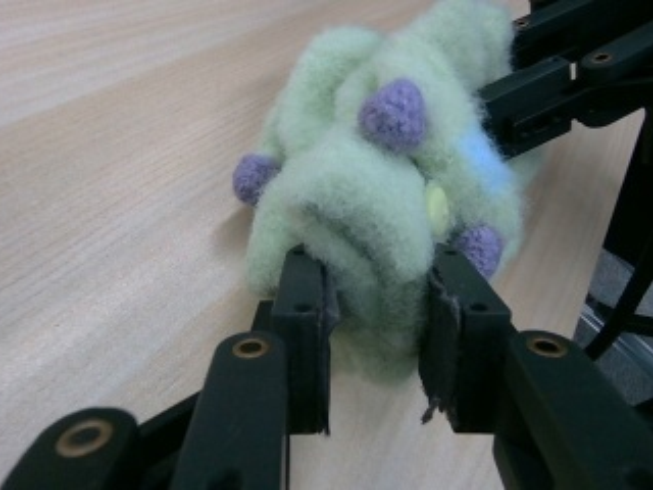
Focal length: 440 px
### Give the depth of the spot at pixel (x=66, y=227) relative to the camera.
4.8 inches

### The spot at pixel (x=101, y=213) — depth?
5.1 inches

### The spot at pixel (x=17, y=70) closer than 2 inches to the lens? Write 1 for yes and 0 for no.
0

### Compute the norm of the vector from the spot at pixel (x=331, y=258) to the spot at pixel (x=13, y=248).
3.4 inches

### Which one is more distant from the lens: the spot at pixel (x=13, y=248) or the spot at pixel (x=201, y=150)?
the spot at pixel (x=201, y=150)

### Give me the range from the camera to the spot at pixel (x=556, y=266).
7.8 inches

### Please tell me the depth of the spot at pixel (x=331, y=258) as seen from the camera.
3.5 inches

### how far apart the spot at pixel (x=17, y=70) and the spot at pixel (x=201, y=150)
2.4 inches

